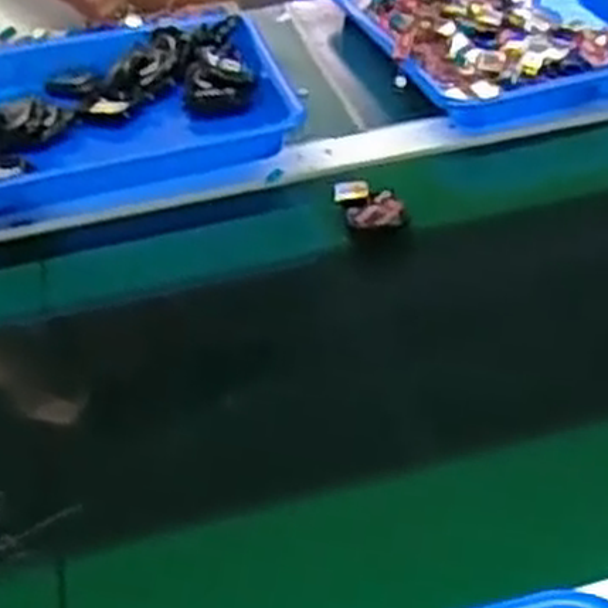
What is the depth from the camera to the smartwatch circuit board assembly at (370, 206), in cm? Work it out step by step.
Opposite edges: (333, 201), (403, 201)
True span across the line of sight ~ 4.4 cm
Span in the image = 403 - 333 = 70 px
Focal length ~ 1060 px
Distance from the camera = focal length * true span / span in the image = 1060 * 4.4 / 70 = 66.6 cm
